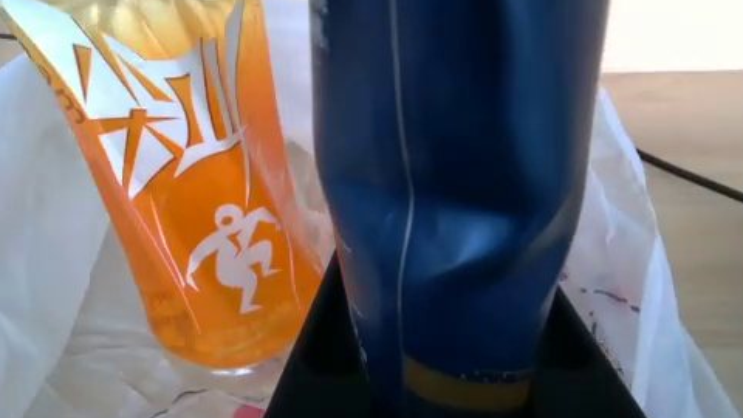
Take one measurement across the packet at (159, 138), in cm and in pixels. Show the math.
True span ≈ 6.0 cm
Opposite edges: (91, 174), (272, 82)
Span in pixels = √((272 - 91)² + (174 - 82)²) = 203 px
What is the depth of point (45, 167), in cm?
17.3
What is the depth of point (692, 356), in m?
0.18
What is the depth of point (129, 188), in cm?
14.3
